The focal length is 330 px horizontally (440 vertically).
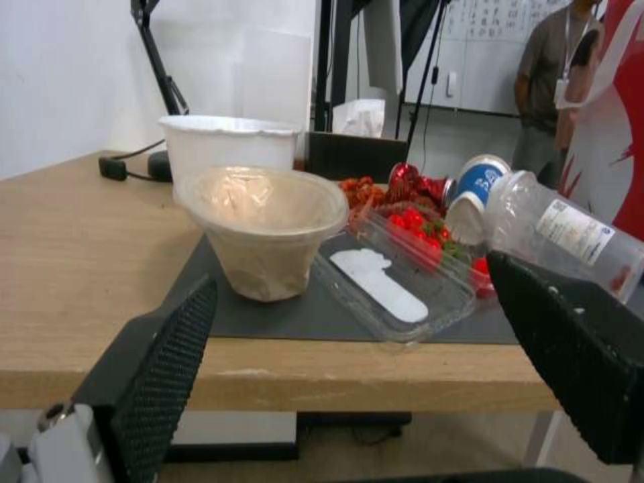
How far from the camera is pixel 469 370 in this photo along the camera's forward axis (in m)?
0.231

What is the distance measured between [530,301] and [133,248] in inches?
14.31

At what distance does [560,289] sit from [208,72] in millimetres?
804

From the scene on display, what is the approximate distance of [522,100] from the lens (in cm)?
235.1

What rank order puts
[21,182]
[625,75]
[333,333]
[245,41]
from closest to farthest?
[333,333]
[625,75]
[21,182]
[245,41]

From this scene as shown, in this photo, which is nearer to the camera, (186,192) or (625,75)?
(186,192)

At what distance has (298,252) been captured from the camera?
9.29 inches

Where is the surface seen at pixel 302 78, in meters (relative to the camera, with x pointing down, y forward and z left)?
(-0.282, 0.725, 0.047)

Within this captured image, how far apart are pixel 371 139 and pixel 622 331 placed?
0.674 meters

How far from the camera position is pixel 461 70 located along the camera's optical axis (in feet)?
8.293

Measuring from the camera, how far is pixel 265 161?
464 millimetres

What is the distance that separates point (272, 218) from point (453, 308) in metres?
0.195

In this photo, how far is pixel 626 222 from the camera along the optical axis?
0.423 metres

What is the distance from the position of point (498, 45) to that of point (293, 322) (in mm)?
2918

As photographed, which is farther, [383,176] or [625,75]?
[383,176]

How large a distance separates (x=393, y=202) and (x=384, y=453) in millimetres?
850

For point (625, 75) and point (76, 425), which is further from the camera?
point (625, 75)

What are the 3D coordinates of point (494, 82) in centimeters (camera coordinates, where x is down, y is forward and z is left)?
(-98.5, 258.9, -137.4)

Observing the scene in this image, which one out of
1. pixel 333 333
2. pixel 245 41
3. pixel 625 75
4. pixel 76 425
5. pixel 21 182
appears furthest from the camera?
pixel 245 41

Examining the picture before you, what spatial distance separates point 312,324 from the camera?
10.12 inches

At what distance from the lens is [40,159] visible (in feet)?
2.495

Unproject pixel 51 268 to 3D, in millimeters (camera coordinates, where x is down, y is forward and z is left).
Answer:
(15, 293, 248)

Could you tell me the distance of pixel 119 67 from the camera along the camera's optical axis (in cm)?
72.9
